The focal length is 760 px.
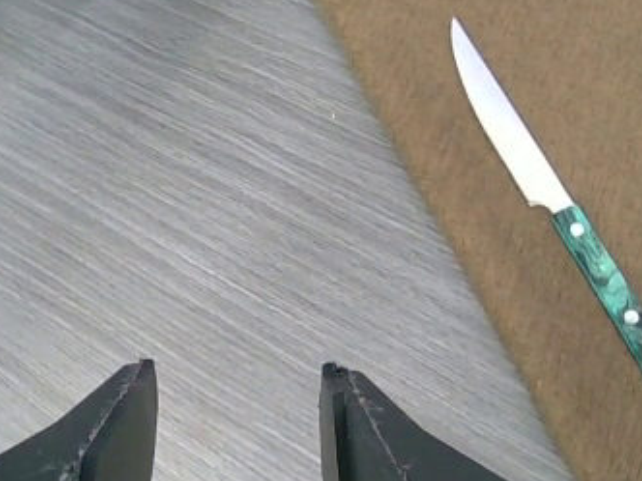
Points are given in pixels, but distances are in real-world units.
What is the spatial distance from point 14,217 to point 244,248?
0.14 metres

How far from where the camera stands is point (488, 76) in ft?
1.29

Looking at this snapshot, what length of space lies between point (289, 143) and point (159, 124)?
7.8 cm

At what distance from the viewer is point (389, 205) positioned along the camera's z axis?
1.262 ft

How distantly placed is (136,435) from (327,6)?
349mm

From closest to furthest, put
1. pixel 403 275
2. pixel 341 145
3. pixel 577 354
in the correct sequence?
pixel 577 354
pixel 403 275
pixel 341 145

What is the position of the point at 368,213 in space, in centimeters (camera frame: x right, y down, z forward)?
(2.3, -1.3, 38.5)

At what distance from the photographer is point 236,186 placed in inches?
15.91

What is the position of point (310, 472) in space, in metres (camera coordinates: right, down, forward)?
(-0.005, 0.108, 0.345)

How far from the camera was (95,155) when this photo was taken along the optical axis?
428 millimetres

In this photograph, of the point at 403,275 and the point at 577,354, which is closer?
the point at 577,354

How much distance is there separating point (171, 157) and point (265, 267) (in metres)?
0.09

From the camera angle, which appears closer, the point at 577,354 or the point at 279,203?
the point at 577,354

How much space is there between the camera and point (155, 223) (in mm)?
406

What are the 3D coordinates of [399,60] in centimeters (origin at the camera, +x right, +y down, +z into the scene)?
(4.0, -9.3, 40.5)

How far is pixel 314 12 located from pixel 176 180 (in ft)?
0.40

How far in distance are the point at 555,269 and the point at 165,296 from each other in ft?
0.63

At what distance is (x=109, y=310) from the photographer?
0.39 meters

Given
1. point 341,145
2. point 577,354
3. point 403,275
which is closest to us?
point 577,354

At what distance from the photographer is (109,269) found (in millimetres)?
401

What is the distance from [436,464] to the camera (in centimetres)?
9.4

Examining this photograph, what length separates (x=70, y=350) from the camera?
388 mm
